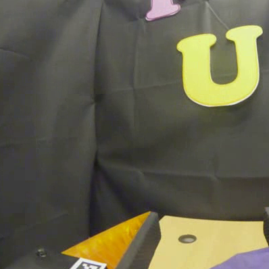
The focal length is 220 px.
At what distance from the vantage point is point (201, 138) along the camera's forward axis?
0.776m

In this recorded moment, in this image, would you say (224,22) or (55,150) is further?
(55,150)

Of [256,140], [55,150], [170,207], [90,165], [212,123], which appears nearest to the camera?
[256,140]

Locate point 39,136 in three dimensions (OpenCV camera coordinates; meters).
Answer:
(-0.445, 0.018, 0.927)

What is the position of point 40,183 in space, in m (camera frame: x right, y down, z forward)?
(-0.440, 0.247, 0.892)

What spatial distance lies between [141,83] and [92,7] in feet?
2.557

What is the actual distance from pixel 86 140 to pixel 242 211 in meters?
0.828

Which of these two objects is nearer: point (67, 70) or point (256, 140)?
point (256, 140)

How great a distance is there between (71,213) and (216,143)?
0.784 metres

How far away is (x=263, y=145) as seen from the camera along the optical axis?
62.9cm

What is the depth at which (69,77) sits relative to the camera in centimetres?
108.3

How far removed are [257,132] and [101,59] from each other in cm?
94.2

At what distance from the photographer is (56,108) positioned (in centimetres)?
101.1

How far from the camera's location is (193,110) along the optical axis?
800 mm

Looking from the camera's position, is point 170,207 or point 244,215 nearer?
point 244,215

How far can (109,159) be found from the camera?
109.2cm

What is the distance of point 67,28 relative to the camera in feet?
3.475

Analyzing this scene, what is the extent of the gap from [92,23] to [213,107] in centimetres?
99.9

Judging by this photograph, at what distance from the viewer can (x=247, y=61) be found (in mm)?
663

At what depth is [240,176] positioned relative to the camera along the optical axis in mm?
682

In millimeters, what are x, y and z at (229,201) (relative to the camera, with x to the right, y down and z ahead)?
(329, 289, 709)

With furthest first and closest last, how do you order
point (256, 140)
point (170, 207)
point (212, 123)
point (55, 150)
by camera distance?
point (55, 150)
point (170, 207)
point (212, 123)
point (256, 140)
